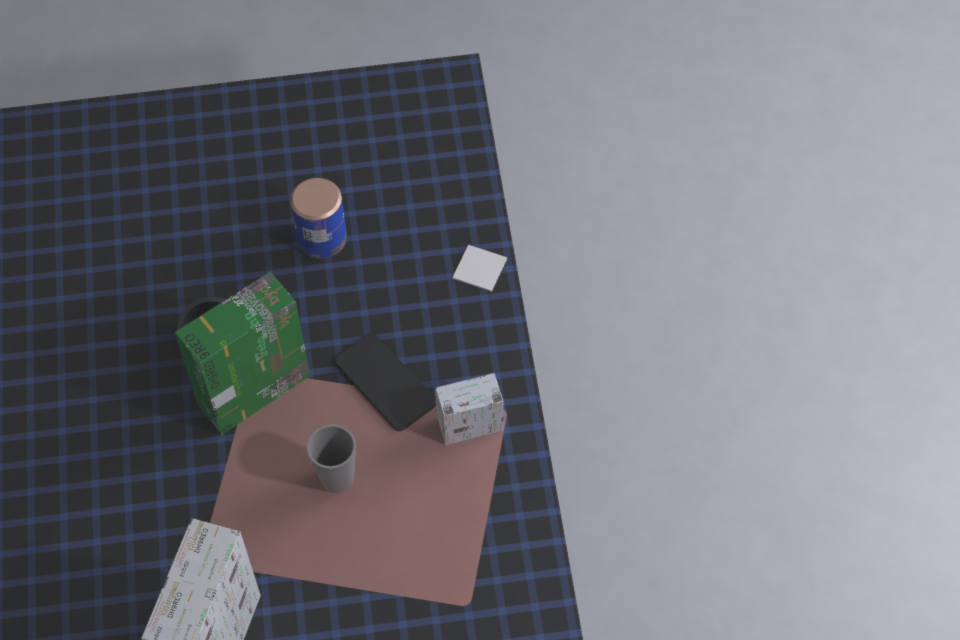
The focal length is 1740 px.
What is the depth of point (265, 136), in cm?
271.8
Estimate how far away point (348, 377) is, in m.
2.488
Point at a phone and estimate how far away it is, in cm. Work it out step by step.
Location: (385, 382)
Opposite edges: (367, 398), (403, 365)
Apparent size = sqrt((403 - 367)^2 + (398 - 365)^2) = 49 px
Physical size ≈ 7.1 cm
Depth = focal length * physical size / apparent size = 1740 * 7.1 / 49 = 252.1 cm
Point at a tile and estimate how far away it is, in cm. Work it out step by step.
Location: (479, 268)
Opposite edges: (460, 261), (499, 274)
Apparent size = sqrt((499 - 460)^2 + (274 - 261)^2) = 41 px
Physical size ≈ 6.1 cm
Depth = focal length * physical size / apparent size = 1740 * 6.1 / 41 = 258.9 cm
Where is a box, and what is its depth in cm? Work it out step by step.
Location: (244, 352)
Opposite edges: (192, 387), (298, 317)
Apparent size = sqrt((298 - 192)^2 + (387 - 317)^2) = 127 px
Physical size ≈ 17.8 cm
Depth = focal length * physical size / apparent size = 1740 * 17.8 / 127 = 243.9 cm
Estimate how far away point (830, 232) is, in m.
3.359
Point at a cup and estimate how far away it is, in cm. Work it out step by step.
Location: (333, 457)
Opposite edges: (331, 425), (331, 492)
Apparent size = 492 - 425 = 67 px
Physical size ≈ 9.6 cm
Depth = focal length * physical size / apparent size = 1740 * 9.6 / 67 = 249.3 cm
